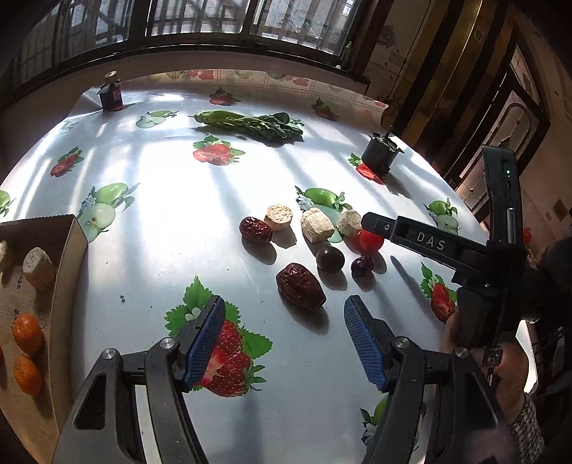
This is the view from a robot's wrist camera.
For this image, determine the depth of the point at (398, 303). 0.202 metres.
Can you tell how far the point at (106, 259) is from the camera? 0.149 metres.
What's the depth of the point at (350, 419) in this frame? 0.122 metres.
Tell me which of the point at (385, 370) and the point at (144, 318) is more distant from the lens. The point at (144, 318).
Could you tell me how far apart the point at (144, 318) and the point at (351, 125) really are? 0.604 metres.
